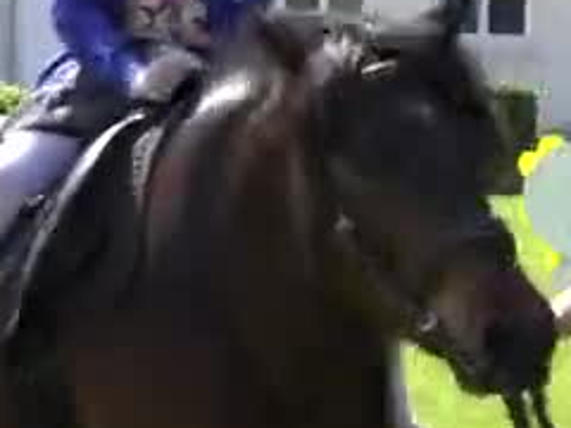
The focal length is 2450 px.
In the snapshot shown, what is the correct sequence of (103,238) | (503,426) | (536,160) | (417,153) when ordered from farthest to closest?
(536,160), (503,426), (103,238), (417,153)

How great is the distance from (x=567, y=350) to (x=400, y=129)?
31.5 ft

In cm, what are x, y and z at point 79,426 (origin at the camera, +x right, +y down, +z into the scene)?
(-41, 43, 494)

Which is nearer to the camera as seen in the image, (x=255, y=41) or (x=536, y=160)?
(x=255, y=41)

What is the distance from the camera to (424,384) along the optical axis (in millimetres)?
12305

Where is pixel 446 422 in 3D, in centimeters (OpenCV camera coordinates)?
(73, 94, 1106)

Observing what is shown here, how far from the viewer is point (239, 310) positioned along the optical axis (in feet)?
15.2

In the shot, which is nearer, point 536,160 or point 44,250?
point 44,250

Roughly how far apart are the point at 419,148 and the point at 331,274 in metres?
0.39

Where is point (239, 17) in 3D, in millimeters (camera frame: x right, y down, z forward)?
(-99, -419, 5224)

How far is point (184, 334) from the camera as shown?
4.67 metres

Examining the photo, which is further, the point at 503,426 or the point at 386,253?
the point at 503,426

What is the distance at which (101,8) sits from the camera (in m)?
5.27

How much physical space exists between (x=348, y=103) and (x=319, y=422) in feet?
2.12

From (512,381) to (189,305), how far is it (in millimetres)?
986

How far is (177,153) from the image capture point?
4830mm

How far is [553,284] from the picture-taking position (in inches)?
571

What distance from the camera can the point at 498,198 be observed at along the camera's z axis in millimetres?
4487

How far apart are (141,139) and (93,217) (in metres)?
0.19

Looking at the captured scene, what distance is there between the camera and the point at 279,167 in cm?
458

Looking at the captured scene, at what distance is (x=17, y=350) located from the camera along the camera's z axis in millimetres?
5035

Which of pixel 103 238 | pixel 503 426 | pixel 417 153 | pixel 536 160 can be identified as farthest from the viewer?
pixel 536 160

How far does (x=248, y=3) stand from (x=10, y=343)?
2.90 ft
